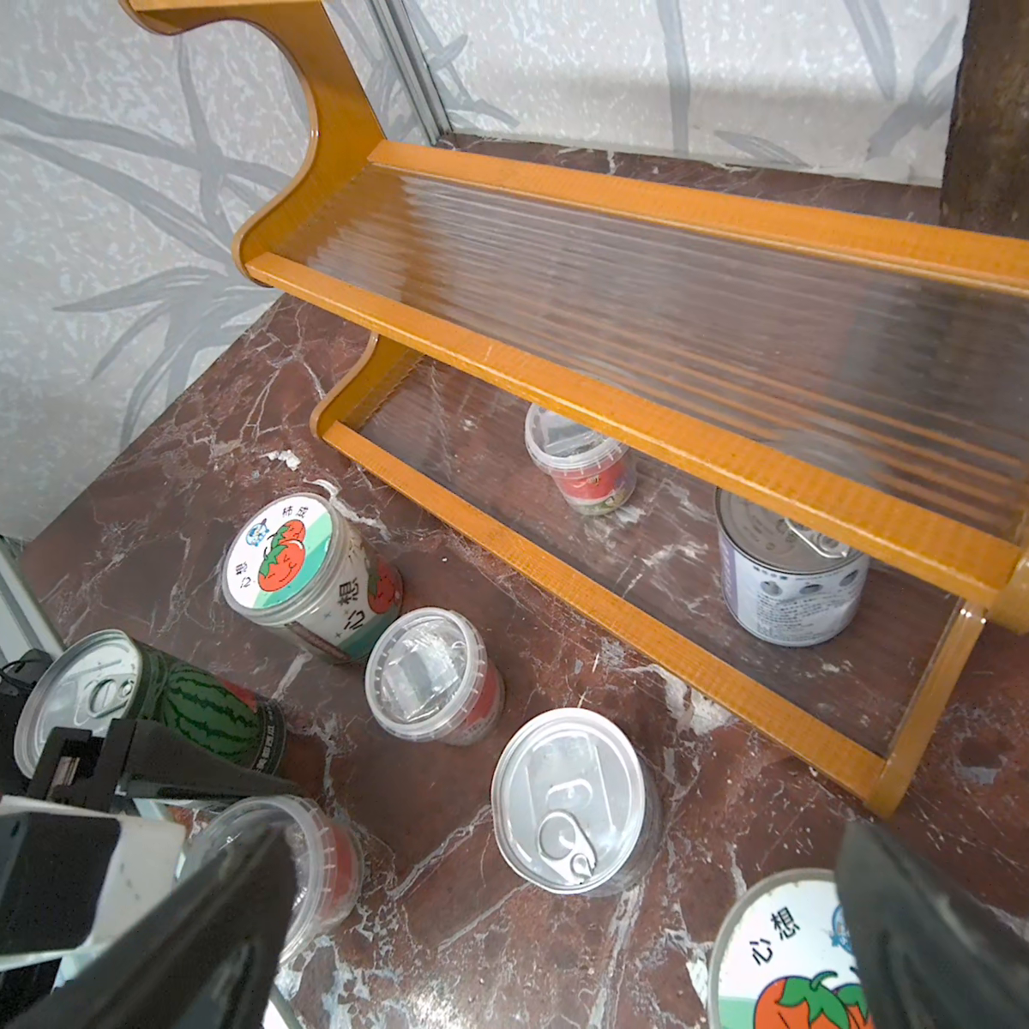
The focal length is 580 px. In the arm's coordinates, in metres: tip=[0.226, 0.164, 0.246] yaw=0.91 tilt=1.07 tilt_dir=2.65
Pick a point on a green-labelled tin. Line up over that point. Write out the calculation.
Green-labelled tin: at (115, 676)
Going straight down, the gripper lands at: (702, 903)
Gap right in the image ≈ -0.290 m
Gap up in the image ≈ 0.093 m
Image right, in the arm's axes = (cos(yaw), sin(yaw)) = (cos(0.91), sin(0.91)) = (0.614, 0.790)
Image up, in the arm's axes = (-sin(yaw), cos(yaw)) = (-0.790, 0.614)
Move = gap right × image right + gap up × image up = -0.290 × (0.614, 0.790) + 0.093 × (-0.790, 0.614) = (-0.252, -0.172) m
Goal = tip + move = (0.226, 0.164) + (-0.252, -0.172) = (-0.026, -0.008) m
Distance to move = √((-0.252)² + (-0.172)²) = 0.305 m
Lined up before moving (within 0.02 m)? 0.305 ≥ 0.02, so no
